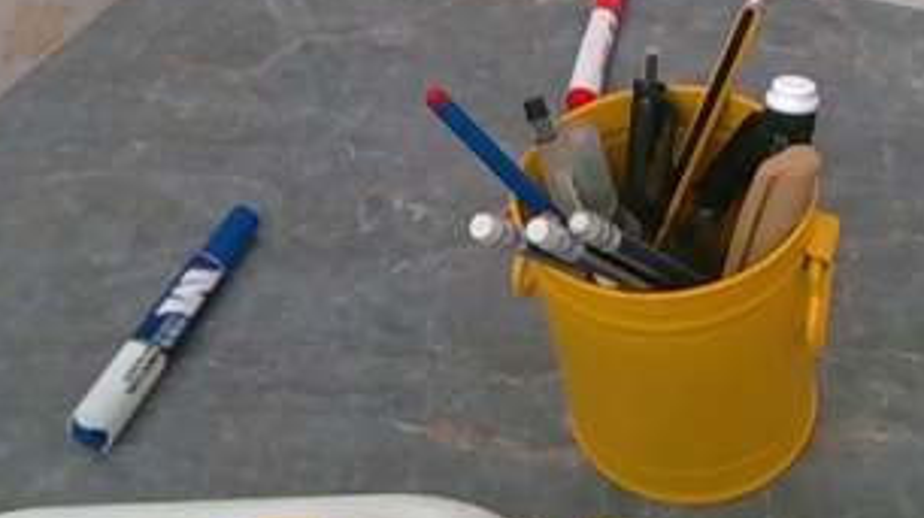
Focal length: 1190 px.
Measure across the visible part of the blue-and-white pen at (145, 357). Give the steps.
Actual size ≈ 12.8 cm
Edges: (81, 444), (253, 214)
Size in the image = √((253 - 81)² + (444 - 214)²) = 287 px
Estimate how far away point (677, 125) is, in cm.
39.9
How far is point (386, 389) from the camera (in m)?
0.479
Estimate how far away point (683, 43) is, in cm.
60.1
